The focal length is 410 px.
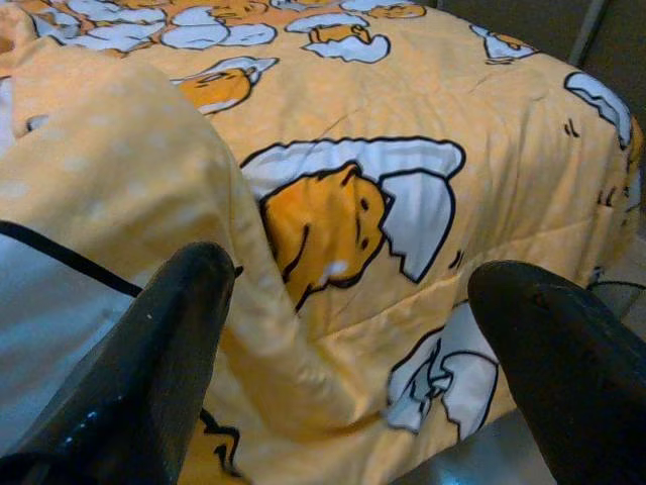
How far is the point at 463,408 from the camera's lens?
516 millimetres

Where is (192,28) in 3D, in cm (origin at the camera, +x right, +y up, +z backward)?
(-22.8, 36.5, -70.1)

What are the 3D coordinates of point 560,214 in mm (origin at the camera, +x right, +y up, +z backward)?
(294, 32, -509)

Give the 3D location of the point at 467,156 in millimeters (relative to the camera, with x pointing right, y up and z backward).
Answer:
(154, 90, -439)

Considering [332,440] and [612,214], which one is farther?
[612,214]

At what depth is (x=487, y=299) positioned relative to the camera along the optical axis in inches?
3.72

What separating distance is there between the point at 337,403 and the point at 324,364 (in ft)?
0.151

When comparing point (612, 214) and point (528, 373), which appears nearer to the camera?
point (528, 373)

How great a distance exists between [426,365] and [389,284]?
130 mm

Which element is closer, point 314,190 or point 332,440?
point 314,190

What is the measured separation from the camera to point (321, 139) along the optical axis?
41.8cm

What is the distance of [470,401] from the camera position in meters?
0.517

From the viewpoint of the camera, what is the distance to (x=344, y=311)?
41.8 centimetres

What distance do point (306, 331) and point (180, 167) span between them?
8.65 inches

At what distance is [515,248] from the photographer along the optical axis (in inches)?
20.07

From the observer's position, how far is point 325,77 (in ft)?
1.714

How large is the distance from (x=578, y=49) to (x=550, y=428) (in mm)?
1444

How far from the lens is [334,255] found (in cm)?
39.2

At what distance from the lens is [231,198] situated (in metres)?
0.304

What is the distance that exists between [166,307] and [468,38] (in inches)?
27.40

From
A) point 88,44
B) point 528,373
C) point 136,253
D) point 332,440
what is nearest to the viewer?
point 528,373

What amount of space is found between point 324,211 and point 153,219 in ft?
0.644

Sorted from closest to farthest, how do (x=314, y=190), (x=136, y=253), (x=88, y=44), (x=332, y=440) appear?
(x=136, y=253), (x=314, y=190), (x=332, y=440), (x=88, y=44)
